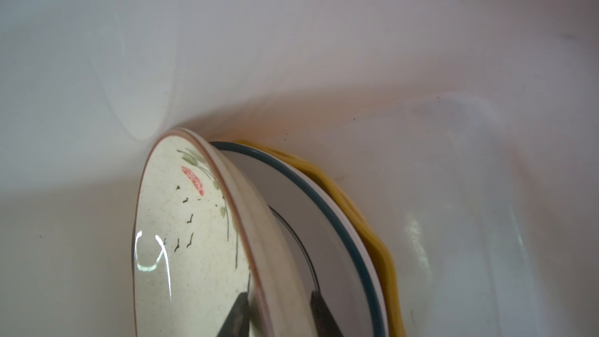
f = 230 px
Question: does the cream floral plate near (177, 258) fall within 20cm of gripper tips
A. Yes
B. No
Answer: A

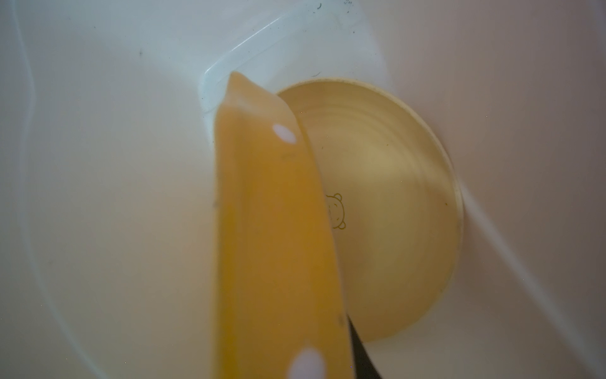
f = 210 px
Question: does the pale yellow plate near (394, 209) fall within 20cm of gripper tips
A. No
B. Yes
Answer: B

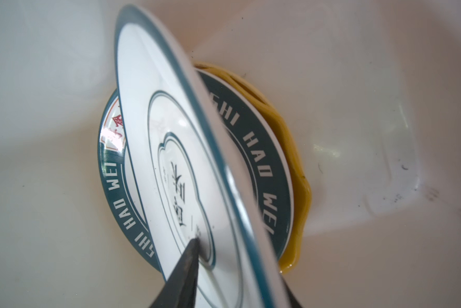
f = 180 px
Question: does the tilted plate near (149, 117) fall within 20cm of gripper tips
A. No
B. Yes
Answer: B

